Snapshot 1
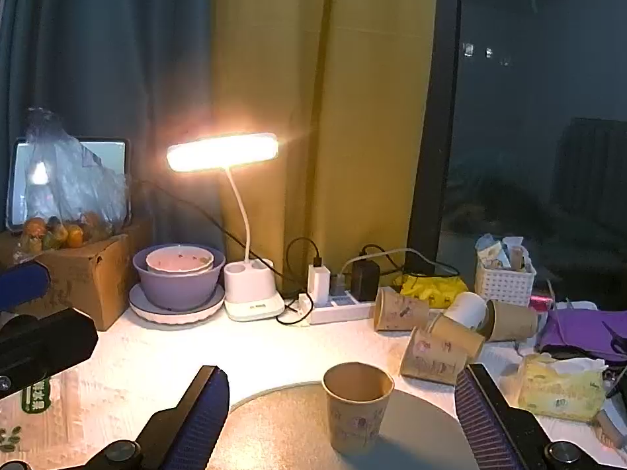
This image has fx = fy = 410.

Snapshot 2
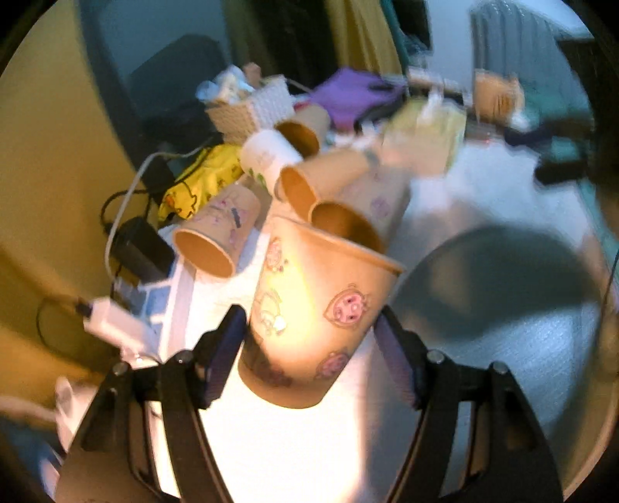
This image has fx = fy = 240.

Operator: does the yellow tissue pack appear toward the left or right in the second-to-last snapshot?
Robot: Right.
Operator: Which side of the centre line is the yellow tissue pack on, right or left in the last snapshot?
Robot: Left.
